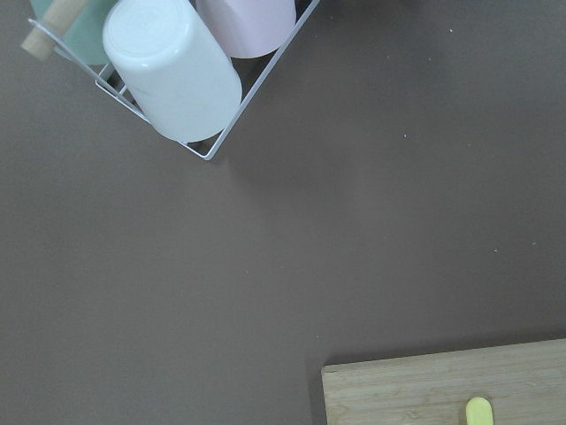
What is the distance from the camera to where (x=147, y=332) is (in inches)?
15.21

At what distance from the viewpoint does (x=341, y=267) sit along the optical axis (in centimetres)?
38.2

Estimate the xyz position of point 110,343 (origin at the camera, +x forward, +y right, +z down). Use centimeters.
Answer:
(38.7, -16.3, 12.1)

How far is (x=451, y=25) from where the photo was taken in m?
0.39

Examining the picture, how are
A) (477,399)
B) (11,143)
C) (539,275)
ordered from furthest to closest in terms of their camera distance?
(11,143), (539,275), (477,399)

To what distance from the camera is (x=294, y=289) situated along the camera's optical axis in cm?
38.2

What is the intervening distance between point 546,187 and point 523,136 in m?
0.05

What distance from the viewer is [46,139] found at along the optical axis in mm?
402

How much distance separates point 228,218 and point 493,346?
26.4cm

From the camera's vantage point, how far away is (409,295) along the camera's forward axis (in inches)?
14.86

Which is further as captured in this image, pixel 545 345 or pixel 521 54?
pixel 521 54

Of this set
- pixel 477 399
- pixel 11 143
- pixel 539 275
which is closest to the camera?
pixel 477 399

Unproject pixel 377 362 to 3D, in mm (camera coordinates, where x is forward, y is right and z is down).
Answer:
(366, 83, 131)

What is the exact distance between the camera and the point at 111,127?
39.9 cm

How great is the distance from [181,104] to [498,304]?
32.1 cm

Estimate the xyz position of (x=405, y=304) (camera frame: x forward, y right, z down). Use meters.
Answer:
(0.377, 0.112, 0.082)

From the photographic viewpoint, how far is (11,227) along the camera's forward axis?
398mm

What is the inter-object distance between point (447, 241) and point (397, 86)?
0.15 meters

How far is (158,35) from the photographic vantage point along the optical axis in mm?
234

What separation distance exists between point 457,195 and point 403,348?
14.9cm

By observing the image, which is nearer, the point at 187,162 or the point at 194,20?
the point at 194,20

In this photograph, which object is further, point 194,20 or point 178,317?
point 178,317

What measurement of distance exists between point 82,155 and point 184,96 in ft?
0.63
